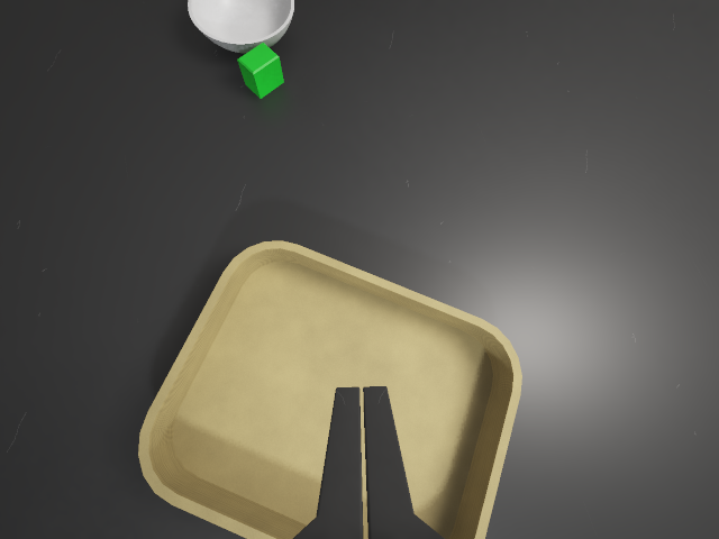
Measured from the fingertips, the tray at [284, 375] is 6.0 in away.
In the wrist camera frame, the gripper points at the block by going up.
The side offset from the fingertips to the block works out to 3.2 in left.
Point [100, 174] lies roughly 12.0 in from the fingertips.
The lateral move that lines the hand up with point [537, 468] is 5.1 in right.
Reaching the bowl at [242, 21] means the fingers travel 4.4 in left, 7.8 in up and 11.9 in forward.
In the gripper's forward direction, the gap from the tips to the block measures 9.4 in.
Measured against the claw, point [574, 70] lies right.
